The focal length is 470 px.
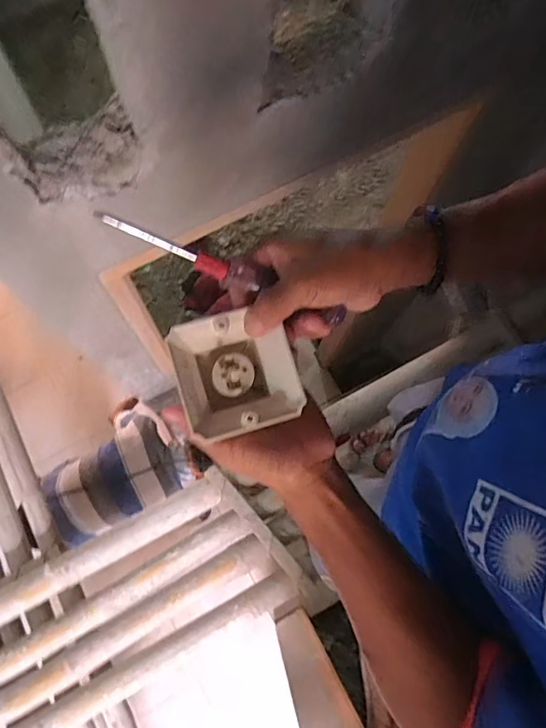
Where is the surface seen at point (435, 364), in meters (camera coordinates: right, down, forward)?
(0.471, 0.003, 1.433)

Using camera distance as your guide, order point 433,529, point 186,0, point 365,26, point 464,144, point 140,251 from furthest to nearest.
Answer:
1. point 464,144
2. point 140,251
3. point 365,26
4. point 186,0
5. point 433,529

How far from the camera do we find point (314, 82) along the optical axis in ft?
2.39

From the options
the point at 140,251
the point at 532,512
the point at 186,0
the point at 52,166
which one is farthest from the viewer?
the point at 140,251

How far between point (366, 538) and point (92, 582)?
3.927 ft

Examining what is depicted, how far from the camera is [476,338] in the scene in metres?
1.48

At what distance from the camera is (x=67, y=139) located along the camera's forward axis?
64.9 centimetres

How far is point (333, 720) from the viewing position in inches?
55.07

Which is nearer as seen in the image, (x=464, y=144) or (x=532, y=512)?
(x=532, y=512)

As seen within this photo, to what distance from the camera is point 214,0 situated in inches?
21.20

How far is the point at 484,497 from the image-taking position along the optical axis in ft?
1.05

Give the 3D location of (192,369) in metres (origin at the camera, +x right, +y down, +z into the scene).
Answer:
(-0.062, 0.004, 0.356)

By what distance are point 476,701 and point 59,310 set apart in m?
0.85

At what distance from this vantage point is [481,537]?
31.2 centimetres

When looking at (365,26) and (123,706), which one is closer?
(365,26)

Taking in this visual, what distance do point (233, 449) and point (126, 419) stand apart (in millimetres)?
1709

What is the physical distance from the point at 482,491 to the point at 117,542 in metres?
1.20

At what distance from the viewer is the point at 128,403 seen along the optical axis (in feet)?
7.10

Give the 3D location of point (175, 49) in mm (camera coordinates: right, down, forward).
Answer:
(-114, -363, 548)

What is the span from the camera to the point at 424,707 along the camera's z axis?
13.00 inches

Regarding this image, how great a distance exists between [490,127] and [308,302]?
1.45 meters

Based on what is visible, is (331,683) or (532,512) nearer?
(532,512)

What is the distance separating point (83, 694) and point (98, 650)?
11.1 centimetres
